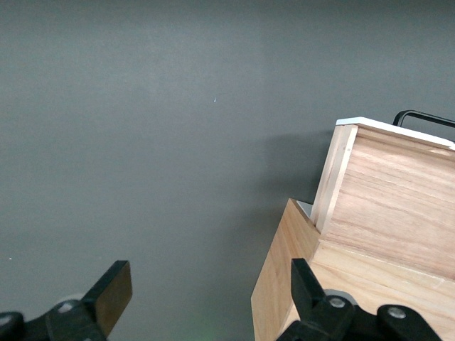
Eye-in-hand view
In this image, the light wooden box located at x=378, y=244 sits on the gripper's right.
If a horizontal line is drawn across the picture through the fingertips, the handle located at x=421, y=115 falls above it.
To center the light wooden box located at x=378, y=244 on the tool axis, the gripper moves 27cm to the right and 9cm down.
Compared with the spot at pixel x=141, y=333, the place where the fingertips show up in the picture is higher.
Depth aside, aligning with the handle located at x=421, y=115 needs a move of 29cm to the right and 13cm up.
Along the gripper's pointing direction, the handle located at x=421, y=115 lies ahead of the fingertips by 25cm.
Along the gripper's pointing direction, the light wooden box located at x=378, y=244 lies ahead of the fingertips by 30cm.
